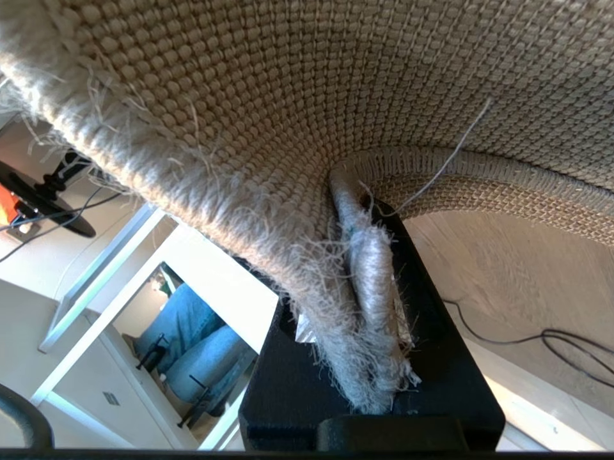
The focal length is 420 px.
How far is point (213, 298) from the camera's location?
4.027ft

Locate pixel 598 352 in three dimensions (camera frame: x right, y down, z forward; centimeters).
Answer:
(53.7, 22.8, 75.7)

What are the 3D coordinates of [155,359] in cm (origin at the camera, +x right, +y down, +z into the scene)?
(-47.7, 40.8, 130.5)

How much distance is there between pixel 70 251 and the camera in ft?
5.61

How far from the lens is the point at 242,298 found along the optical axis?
1.16 metres

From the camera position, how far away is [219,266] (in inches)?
49.17

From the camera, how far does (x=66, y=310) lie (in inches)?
47.34

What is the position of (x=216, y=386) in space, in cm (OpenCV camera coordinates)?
(-26.9, 46.1, 122.1)

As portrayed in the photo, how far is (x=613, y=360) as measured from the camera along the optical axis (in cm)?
74.1

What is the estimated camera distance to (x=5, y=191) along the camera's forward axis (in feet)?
4.67

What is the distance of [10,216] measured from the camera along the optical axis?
1454 millimetres

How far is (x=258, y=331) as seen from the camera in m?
1.10
